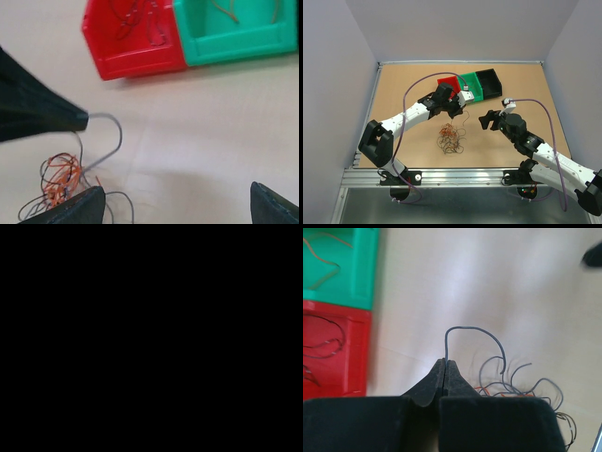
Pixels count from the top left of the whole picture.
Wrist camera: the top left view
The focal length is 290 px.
[request] Relative to where the hand is now, is the green bin at column 241, row 46 left or right?
[reply] Right
[request] How far forward of the tool tip is the green bin at column 241, row 46, along the tool axis?
[reply] 0.206 metres
[request] how far till the fingertips are even with the red bin at column 137, row 59
[reply] 0.233 metres
